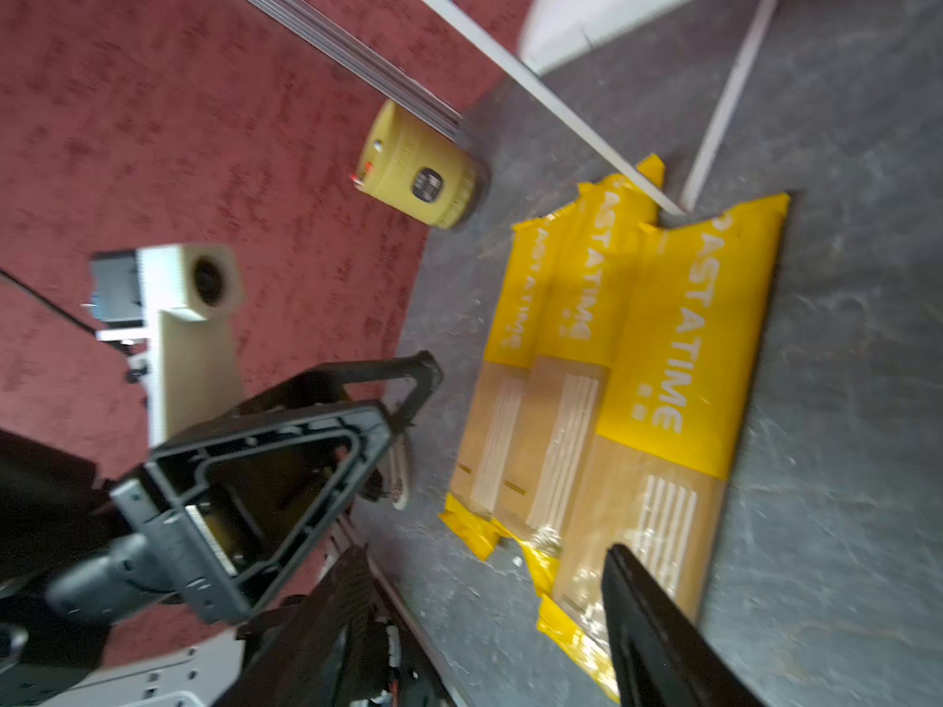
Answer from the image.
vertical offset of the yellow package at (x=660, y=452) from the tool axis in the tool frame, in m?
0.066 meters down
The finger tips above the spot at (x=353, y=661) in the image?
yes
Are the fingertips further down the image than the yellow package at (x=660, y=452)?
yes
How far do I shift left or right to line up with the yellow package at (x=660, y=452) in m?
0.104 meters to the right
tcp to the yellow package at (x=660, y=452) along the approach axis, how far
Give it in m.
0.118 meters
